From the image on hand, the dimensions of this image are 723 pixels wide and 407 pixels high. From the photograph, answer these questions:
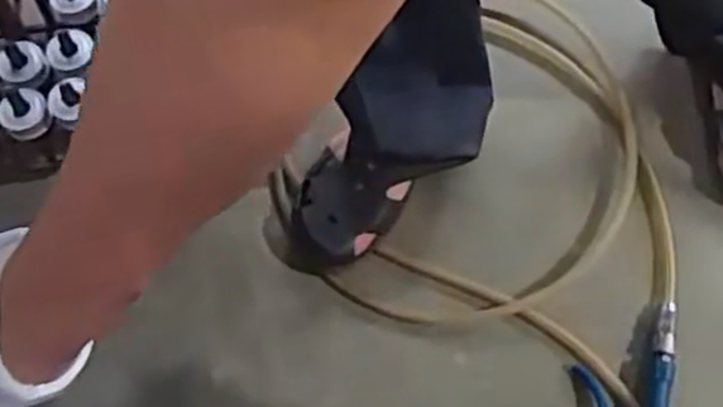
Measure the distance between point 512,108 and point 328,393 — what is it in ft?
1.183

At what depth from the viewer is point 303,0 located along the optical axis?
25.4 cm

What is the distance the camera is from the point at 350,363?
2.733ft

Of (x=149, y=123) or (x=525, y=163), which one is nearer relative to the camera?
(x=149, y=123)

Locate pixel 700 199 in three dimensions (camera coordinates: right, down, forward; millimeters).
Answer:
(345, -5, 913)

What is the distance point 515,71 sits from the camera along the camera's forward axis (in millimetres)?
960

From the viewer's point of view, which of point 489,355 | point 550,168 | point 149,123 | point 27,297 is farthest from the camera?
point 550,168

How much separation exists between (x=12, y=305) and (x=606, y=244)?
624 millimetres

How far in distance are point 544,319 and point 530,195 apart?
0.435 ft

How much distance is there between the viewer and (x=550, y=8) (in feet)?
3.256

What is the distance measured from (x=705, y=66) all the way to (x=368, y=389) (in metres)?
0.492

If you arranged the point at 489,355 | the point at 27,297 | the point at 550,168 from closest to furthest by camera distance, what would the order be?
the point at 27,297 < the point at 489,355 < the point at 550,168

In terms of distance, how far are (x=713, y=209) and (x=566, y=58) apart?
0.721 feet

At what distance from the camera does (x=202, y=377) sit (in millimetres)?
817

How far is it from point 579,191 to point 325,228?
26.5 centimetres

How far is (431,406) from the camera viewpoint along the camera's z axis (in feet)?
2.653

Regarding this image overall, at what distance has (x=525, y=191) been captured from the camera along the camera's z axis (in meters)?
0.912

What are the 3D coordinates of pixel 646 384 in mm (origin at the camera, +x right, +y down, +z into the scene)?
(256, 163, 808)

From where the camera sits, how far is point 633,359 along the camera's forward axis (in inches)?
32.69

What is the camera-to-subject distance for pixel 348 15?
0.841 ft

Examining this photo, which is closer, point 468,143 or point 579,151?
point 468,143

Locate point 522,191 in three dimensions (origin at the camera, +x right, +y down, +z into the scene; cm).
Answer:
(16.4, -1.2, 91.2)

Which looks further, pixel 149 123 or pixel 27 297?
pixel 27 297
